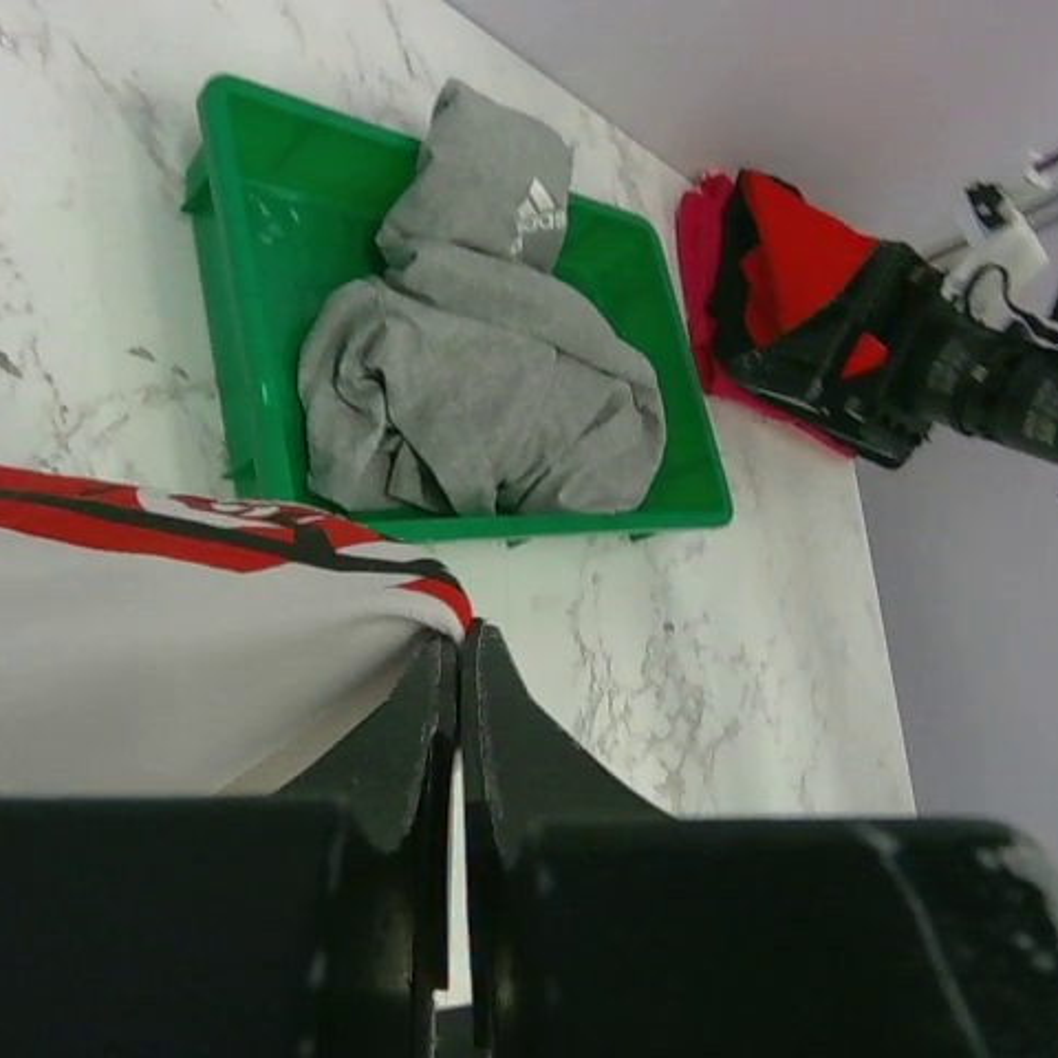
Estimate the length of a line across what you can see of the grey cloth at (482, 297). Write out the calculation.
Real size ~ 24.6 cm
Edges: (482, 98), (482, 512)
Size in the image = 512 - 98 = 414 px
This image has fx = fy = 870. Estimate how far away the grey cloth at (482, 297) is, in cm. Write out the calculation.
Depth = focal length * real size / size in the image = 870 * 24.6 / 414 = 51.7 cm
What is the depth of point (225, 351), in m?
0.431
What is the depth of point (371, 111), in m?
0.582
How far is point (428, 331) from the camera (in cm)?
47.0
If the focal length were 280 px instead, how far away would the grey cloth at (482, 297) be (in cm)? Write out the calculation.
Depth = focal length * real size / size in the image = 280 * 24.6 / 414 = 16.6 cm
